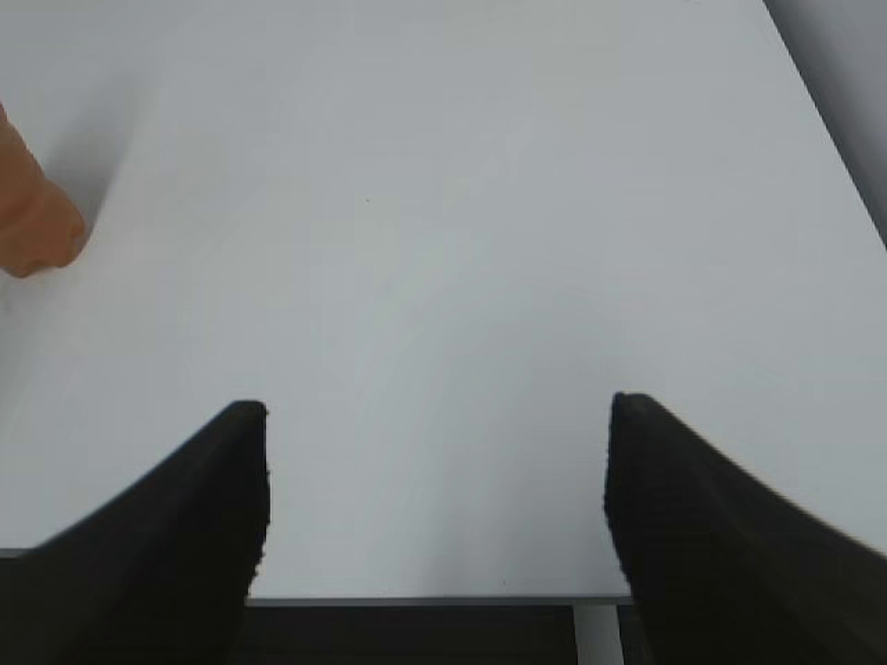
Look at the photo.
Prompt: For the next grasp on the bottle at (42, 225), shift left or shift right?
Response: I'm going with left.

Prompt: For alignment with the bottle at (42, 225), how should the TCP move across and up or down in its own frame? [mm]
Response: It's 226mm left and 48mm down in the gripper's frame.

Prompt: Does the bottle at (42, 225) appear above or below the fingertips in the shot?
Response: In the shot, the bottle at (42, 225) is above the fingertips.

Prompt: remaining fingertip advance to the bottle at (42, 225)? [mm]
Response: About 291mm along the axis.

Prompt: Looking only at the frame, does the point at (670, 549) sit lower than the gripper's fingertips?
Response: Yes.

